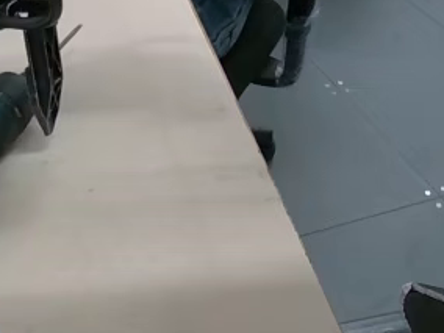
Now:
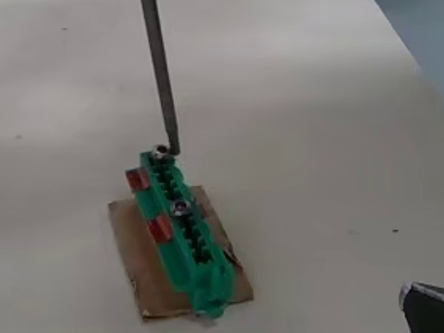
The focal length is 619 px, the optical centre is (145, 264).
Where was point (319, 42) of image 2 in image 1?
[252, 256]
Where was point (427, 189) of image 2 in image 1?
out of view
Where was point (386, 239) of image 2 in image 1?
out of view
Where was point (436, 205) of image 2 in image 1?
out of view
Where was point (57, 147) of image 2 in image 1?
out of view
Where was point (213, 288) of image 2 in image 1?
out of view
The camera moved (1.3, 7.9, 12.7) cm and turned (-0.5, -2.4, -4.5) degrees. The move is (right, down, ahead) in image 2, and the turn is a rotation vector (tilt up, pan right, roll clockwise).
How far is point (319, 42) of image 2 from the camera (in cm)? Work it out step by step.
In image 1: (252, 256)
Lens distortion: small
With the camera's turn undone = (252, 256) rotated by (0.5, 2.4, 4.5) degrees = (279, 260)
Shift in y = 260 - 42 = 218 px
Pixels from centre = 260 - 264 = -4 px
Depth = (focal length · move down - pixels from centre · move ahead) / shift = (619 · 7.9 - (-4) · 12.7) / 218 = (4890.1 - (-50.8)) / 218 = 4940.9 / 218 = 22.7 cm
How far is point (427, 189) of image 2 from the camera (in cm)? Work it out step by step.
In image 1: out of view, so can't triangulate
Depth ≈ 17.3 cm
